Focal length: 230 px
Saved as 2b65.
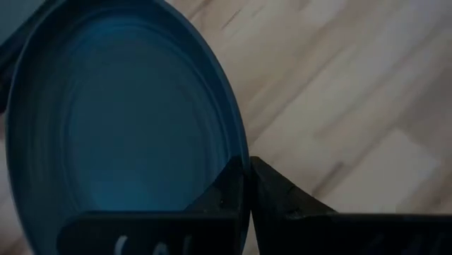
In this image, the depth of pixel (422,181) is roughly 0.168 meters.
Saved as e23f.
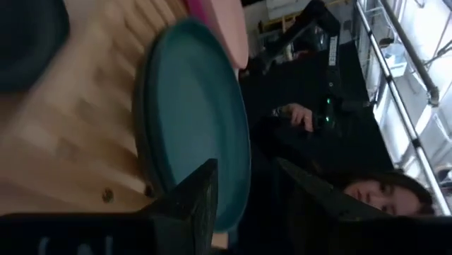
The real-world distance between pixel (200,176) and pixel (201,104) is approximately 0.171 meters.
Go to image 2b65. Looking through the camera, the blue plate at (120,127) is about 0.143 meters away.
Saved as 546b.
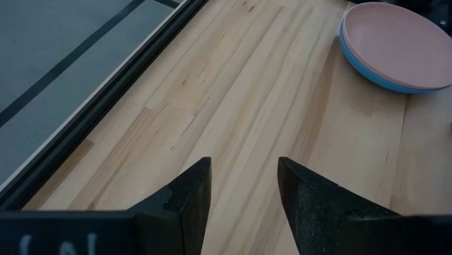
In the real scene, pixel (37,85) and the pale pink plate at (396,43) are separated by 1.684 meters, point to point.
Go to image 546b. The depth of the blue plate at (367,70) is 0.339 meters.
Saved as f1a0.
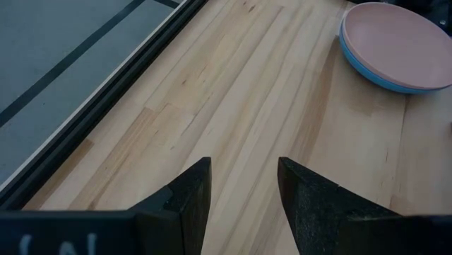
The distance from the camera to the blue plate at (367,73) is 0.342 meters.
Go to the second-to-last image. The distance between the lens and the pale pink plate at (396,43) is 0.414 meters.
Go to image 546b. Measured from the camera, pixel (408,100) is 0.358 meters away.
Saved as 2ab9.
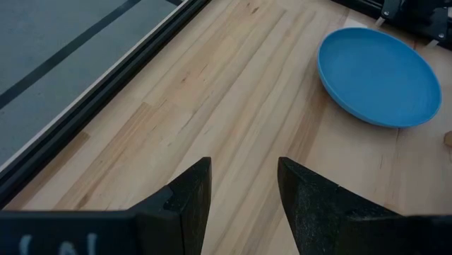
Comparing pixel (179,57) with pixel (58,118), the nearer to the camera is pixel (58,118).
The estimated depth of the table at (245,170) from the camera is 0.288 meters.
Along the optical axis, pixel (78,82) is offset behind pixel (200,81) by 0.973 meters.
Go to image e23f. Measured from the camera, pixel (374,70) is 2.768 meters away.
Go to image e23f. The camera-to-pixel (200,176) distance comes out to 0.083 meters.
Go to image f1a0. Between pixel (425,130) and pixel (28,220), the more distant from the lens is pixel (425,130).
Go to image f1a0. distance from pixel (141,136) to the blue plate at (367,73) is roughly 0.341 meters
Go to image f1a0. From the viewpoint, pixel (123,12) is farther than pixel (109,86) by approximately 1.356 meters.
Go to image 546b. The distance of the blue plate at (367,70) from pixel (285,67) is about 0.120 meters.
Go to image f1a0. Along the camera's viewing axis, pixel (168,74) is 0.348 meters out.
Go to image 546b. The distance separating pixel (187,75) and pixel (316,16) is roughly 0.281 meters.
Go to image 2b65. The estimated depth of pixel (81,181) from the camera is 0.154 meters.
